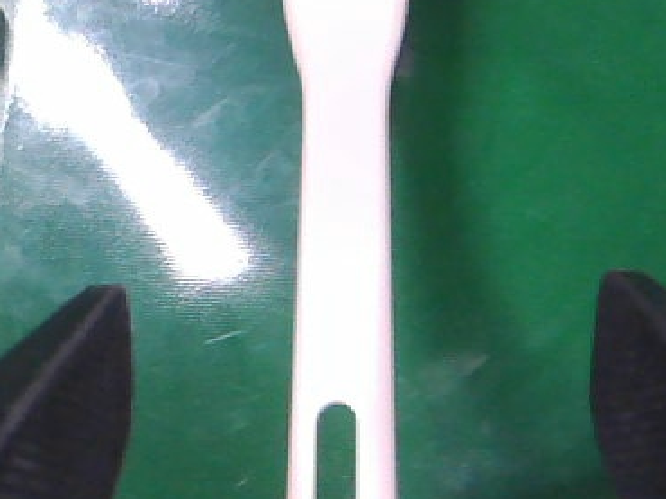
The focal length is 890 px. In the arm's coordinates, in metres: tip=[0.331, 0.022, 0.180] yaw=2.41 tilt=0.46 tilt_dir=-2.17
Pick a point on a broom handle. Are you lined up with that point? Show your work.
Broom handle: pixel (342, 78)
Going straight down, the gripper lands at: (376, 274)
Offset right in the image ≈ -0.011 m
Offset up in the image ≈ 0.052 m
Image right, in the arm's axes = (cos(yaw), sin(yaw)) = (cos(2.41), sin(2.41)) = (-0.744, 0.668)
Image up, in the arm's axes = (-sin(yaw), cos(yaw)) = (-0.668, -0.744)
Move = offset right × image right + offset up × image up = -0.011 × (-0.744, 0.668) + 0.052 × (-0.668, -0.744) = (-0.027, -0.046) m
Target = tip + move = (0.331, 0.022) + (-0.027, -0.046) = (0.304, -0.024) m
Distance to move = √((-0.027)² + (-0.046)²) = 0.053 m
Lined up (within 0.02 m)? 0.053 ≥ 0.02, so no
